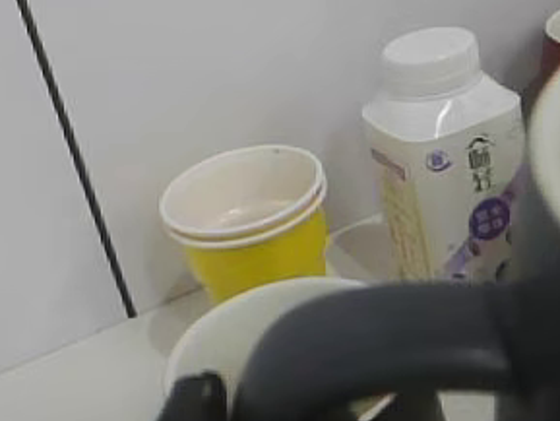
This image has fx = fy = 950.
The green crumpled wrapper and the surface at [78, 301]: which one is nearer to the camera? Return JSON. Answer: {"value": null}
Say the depth of the surface at [551, 332]. Measure in centimetres. Return JSON. Answer: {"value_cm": 8.2}
I'd like the distance from the camera to the surface at [78, 305]. Measure in centimetres. Return JSON. Answer: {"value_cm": 47.3}
distance from camera to the white carton, in centimetres? Return JSON. Answer: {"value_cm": 39.3}
